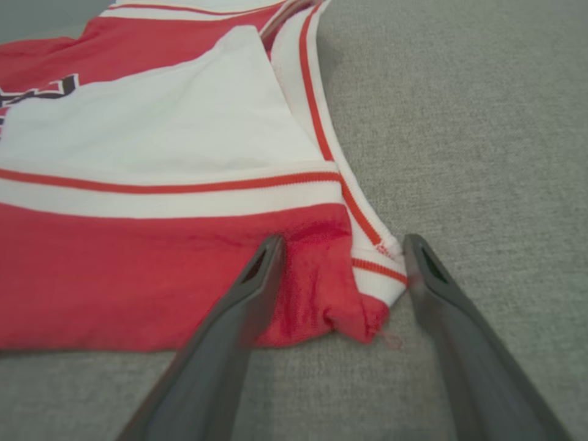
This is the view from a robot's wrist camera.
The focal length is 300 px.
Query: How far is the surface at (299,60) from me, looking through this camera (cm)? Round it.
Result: 13 cm
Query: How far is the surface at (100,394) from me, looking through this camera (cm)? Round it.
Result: 9 cm
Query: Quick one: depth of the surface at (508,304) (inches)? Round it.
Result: 3 in
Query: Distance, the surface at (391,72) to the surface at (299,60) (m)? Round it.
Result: 0.05 m
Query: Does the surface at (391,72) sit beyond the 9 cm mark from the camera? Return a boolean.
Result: true
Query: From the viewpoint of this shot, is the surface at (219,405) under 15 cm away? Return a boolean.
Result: true
